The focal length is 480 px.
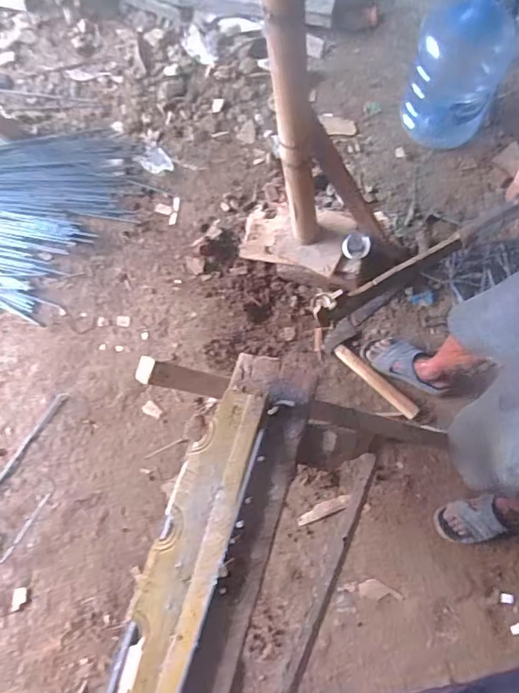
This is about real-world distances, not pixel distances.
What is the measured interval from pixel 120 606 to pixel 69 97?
1.819m

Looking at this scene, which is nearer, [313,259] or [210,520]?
[210,520]

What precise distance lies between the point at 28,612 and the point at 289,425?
116.2cm

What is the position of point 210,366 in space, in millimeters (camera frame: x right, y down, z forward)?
(-139, 65, 1506)

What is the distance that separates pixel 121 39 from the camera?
206.1cm

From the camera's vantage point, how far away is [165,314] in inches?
62.30

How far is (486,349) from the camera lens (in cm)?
86.5

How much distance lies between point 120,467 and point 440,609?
38.74 inches

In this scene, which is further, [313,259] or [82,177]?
[82,177]

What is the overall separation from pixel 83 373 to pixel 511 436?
4.071 ft

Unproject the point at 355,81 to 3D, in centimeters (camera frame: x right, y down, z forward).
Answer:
(38.1, -102.0, 185.2)

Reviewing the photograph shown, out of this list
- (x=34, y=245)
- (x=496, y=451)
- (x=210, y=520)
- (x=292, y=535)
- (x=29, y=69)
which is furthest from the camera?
(x=29, y=69)

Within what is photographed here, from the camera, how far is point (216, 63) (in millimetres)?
1935

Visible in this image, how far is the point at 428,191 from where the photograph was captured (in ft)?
5.395

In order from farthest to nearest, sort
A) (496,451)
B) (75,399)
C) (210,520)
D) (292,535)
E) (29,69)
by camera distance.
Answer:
(29,69)
(75,399)
(292,535)
(496,451)
(210,520)

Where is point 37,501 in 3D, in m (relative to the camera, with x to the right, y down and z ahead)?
(-0.616, 0.442, 1.434)

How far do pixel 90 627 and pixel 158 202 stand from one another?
1325 millimetres

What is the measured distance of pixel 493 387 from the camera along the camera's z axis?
776mm

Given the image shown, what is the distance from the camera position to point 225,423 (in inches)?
25.50

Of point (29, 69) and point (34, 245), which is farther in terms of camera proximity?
point (29, 69)

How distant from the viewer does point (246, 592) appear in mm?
607

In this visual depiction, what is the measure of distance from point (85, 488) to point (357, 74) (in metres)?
1.751

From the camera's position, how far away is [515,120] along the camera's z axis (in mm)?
1735
